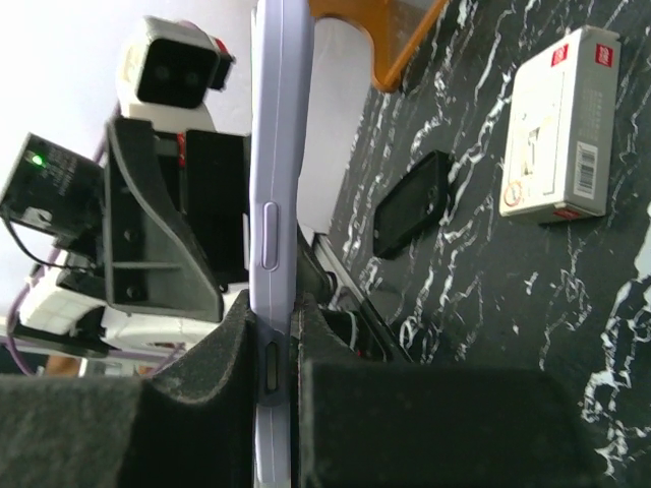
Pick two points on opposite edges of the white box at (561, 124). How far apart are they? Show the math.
Real span ≈ 6.1 cm
Edges: (510, 120), (611, 129)
Span in pixels = √((611 - 510)² + (129 - 120)²) = 101 px
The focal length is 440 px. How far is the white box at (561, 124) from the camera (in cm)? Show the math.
Depth = focal length × real span / span in pixels = 440 × 6.1 / 101 = 26.6 cm
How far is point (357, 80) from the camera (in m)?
0.769
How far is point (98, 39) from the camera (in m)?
0.681
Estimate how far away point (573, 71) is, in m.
0.261
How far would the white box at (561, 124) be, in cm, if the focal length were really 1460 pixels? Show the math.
Depth = focal length × real span / span in pixels = 1460 × 6.1 / 101 = 88.2 cm
